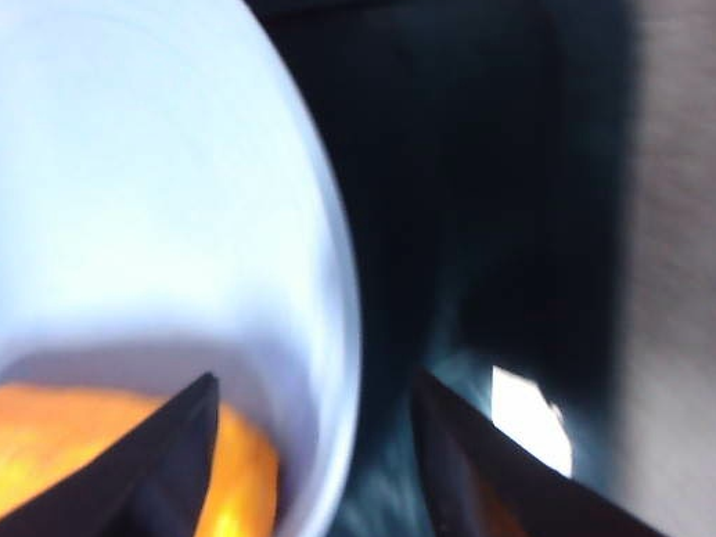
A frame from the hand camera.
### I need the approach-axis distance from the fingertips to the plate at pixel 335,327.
About 2.2 cm

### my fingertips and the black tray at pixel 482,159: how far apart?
About 5.8 cm

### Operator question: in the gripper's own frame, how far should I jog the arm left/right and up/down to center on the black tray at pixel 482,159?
3.4 cm to the right, then 4.1 cm up

